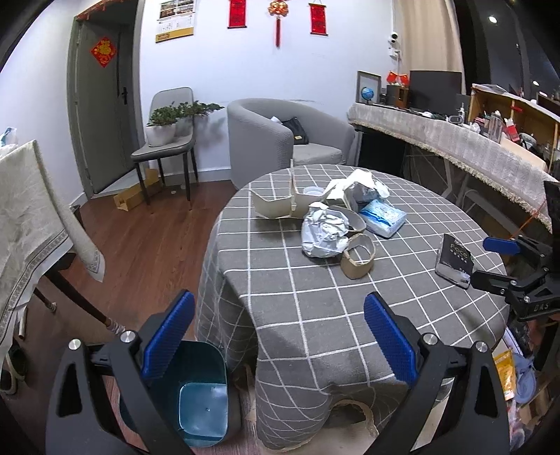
Prompt: Guess how far the grey armchair near (280, 140) is from the lens. Give it in centimeters.
Response: approximately 88.3 centimeters

Prompt: Distance of the teal bin near (203, 396) from the lens in centimeters?
Response: approximately 46.8 centimeters

Prompt: Which would the camera see as farther away: the blue tissue pack near (383, 217) or the spot at (286, 192)?
Response: the spot at (286, 192)

Prompt: From the camera's viewpoint, is the spot at (423, 126) closer in than the spot at (245, 272)? Yes or no?
Response: no

